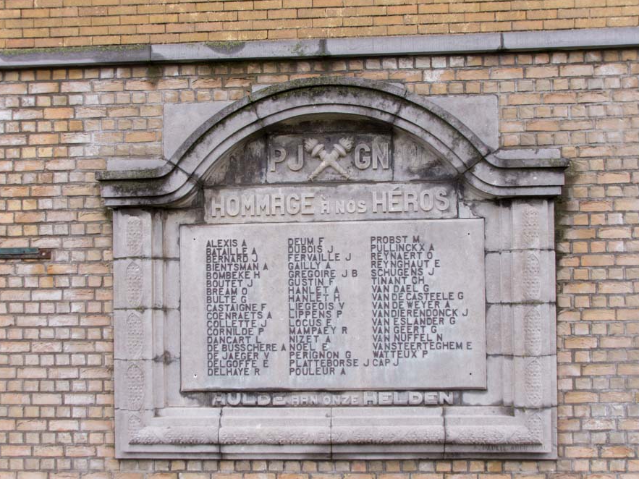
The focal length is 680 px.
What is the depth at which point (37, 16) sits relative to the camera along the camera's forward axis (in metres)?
4.87

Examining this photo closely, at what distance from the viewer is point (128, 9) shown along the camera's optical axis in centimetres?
484

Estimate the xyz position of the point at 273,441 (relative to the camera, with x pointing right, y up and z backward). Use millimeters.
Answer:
(-314, -1371, -4615)

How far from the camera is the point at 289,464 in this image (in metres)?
4.69

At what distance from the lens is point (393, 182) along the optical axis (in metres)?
4.79

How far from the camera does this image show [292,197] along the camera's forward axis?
15.8 ft

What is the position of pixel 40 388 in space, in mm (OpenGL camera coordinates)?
(-1966, -1049, -4770)

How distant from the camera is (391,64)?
4.75 meters

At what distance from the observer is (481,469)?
183 inches

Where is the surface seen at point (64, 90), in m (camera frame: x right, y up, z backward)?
(-1.83, 1.06, -4.84)

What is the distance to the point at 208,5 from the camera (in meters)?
4.84

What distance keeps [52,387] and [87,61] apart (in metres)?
2.31

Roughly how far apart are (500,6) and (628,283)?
209 cm

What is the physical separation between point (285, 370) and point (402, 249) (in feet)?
3.85

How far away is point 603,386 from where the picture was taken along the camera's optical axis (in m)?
4.62

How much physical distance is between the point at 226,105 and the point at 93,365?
205 cm

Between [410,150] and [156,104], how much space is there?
5.99ft

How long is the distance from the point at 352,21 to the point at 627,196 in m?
2.24
